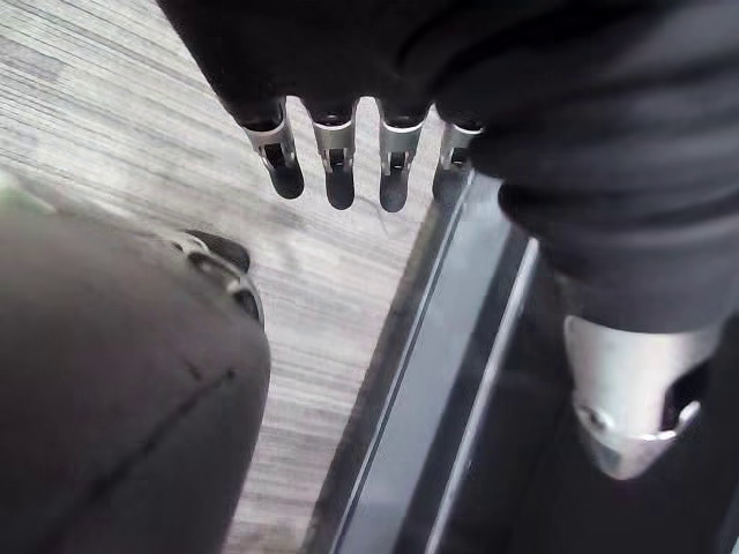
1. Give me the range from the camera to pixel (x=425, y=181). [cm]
65.0
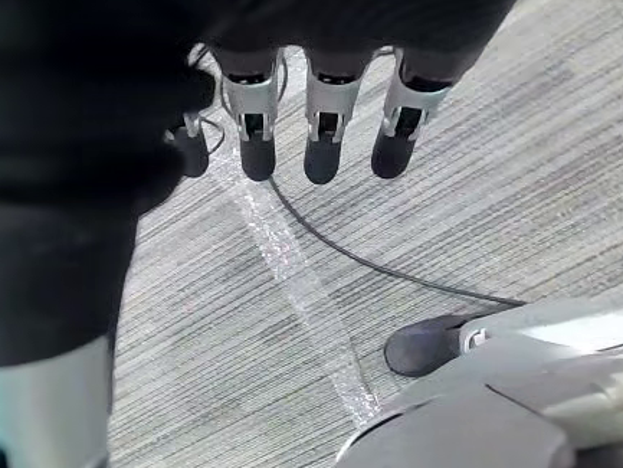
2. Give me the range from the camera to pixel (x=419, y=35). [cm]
8.5
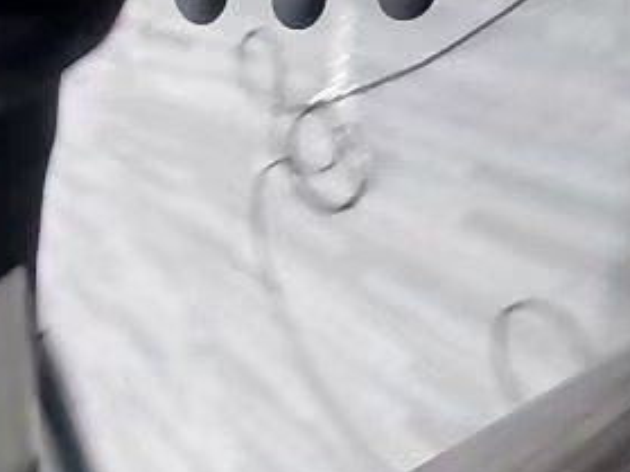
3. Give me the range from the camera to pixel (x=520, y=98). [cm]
83.3
